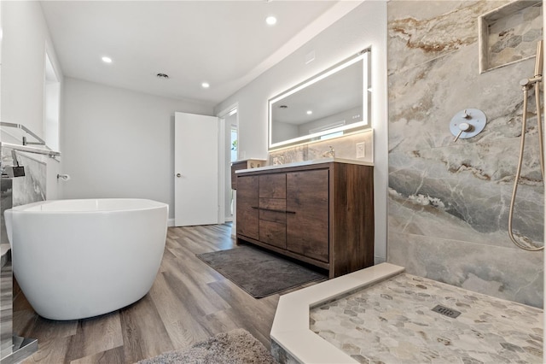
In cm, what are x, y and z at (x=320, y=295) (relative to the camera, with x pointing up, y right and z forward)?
(-66, 28, 144)

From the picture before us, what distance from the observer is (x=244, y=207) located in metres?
2.96

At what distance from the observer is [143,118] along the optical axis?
4.37 meters

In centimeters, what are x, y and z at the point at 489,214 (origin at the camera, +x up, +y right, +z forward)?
(-19, 128, 147)

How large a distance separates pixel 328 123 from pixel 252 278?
163cm

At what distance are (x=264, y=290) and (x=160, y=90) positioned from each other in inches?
154

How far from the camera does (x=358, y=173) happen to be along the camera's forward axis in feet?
6.42

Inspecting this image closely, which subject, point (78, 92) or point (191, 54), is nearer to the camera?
point (191, 54)

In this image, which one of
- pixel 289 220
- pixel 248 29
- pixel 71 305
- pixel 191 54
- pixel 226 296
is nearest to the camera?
pixel 71 305

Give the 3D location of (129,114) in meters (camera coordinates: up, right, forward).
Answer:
(1.16, -2.47, 4.25)

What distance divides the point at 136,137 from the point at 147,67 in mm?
1325

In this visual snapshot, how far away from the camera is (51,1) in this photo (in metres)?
2.26

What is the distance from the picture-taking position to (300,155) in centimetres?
289

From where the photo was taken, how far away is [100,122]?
4.02m

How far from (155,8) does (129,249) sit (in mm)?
2257

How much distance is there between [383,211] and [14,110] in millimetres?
2849

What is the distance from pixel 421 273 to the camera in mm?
1758

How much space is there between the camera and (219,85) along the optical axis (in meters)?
4.09

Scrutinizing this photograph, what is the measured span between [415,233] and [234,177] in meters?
2.40

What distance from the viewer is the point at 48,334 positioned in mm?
1204

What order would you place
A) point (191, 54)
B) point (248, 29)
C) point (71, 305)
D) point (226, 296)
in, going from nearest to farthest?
1. point (71, 305)
2. point (226, 296)
3. point (248, 29)
4. point (191, 54)

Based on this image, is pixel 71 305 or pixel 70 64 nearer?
pixel 71 305

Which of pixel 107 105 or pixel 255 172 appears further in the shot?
pixel 107 105
